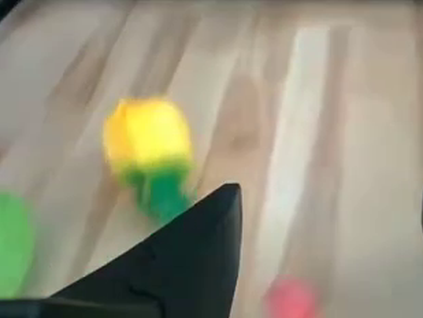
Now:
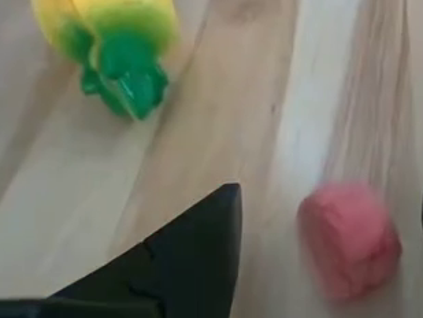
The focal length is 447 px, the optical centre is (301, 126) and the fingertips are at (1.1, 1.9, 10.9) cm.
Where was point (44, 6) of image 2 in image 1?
[114, 152]
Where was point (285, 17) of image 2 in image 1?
[264, 151]
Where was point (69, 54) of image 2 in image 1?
[127, 182]
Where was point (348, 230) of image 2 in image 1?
[291, 306]
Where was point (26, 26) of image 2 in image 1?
[86, 147]
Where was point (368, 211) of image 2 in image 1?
[302, 297]
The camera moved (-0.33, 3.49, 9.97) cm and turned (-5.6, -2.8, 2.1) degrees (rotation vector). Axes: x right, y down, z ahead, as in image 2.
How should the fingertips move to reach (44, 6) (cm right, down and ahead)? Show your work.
Match in image 1: (114, 152)
Lens distortion: small
With the camera's turn undone = (114, 152) rotated by (5.6, 2.8, -2.1) degrees = (140, 114)
Shift in y = 114 − 6 = 108 px
Pixels from centre = 114 − 126 = -12 px
Depth = (focal length × move down − pixels from centre × move ahead) ÷ shift = (447 × 3.49 − (-12) × 9.97) ÷ 108 = (1560.03 − (-119.64)) ÷ 108 = 1679.67 ÷ 108 = 15.6 cm
Right of the camera = (x − centre x) × depth ÷ focal length = (44 − 301) × 15.6 ÷ 447 = -9.0 cm
Down from the camera = (y − centre y) × depth ÷ focal length = (6 − 126) × 15.6 ÷ 447 = -4.2 cm
Offset = (right, down, depth) − fingertips = (-9.0, -4.2, 15.6) − (1.1, 1.9, 10.9) = (-10.1, -6.1, 4.7) cm
Is that point where the fingertips would close? no
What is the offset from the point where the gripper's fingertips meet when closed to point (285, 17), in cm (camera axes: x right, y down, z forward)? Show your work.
Match in image 1: (264, 151)
Lens distortion: small
With the camera's turn undone = (264, 151) rotated by (5.6, 2.8, -2.1) degrees = (286, 108)
Shift in y = 108 − 17 = 91 px
Pixels from centre = 108 − 126 = -18 px
Depth = (focal length × move down − pixels from centre × move ahead) ÷ shift = (447 × 3.49 − (-18) × 9.97) ÷ 91 = (1560.03 − (-179.46)) ÷ 91 = 1739.49 ÷ 91 = 19.1 cm
Right of the camera = (x − centre x) × depth ÷ focal length = (285 − 301) × 19.1 ÷ 447 = -0.7 cm
Down from the camera = (y − centre y) × depth ÷ focal length = (17 − 126) × 19.1 ÷ 447 = -4.7 cm
Offset = (right, down, depth) − fingertips = (-0.7, -4.7, 19.1) − (1.1, 1.9, 10.9) = (-1.8, -6.6, 8.2) cm
Is that point where the fingertips would close? no
